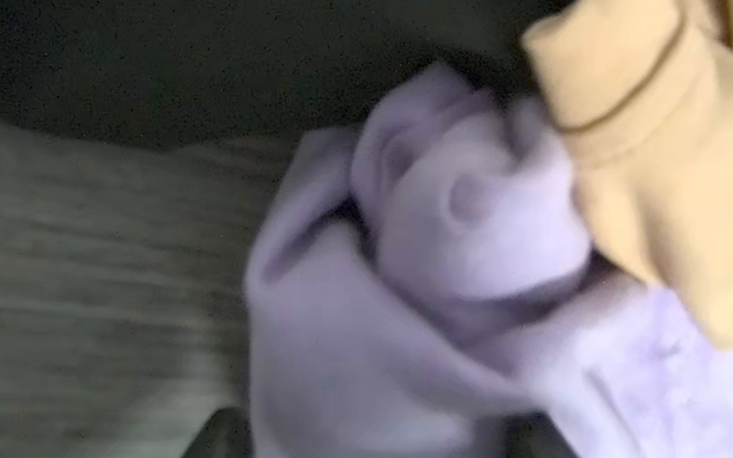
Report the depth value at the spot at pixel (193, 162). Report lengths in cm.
11.1
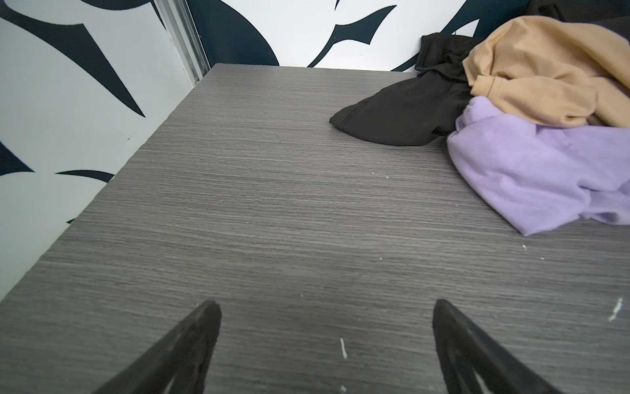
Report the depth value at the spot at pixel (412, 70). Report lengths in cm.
40.1
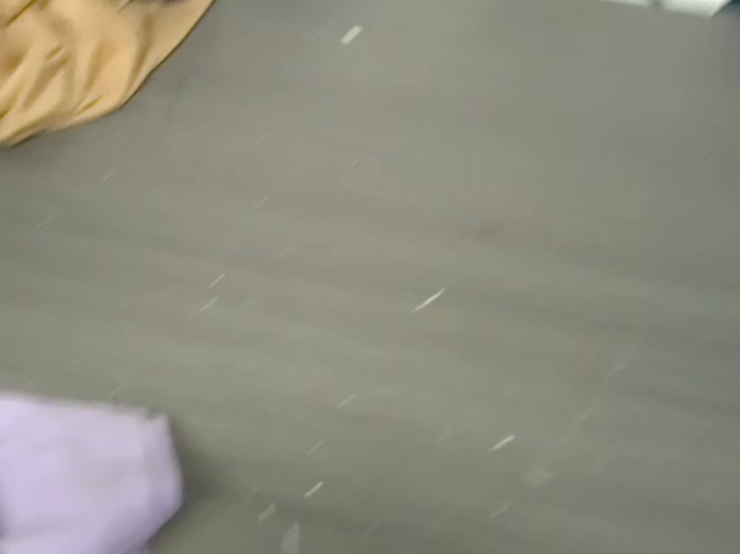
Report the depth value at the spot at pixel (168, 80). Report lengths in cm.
40.5
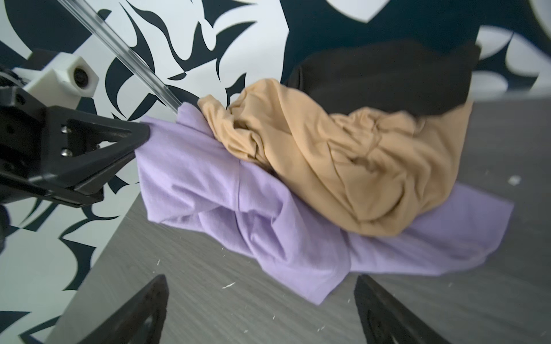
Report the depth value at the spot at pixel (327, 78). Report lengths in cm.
27.7
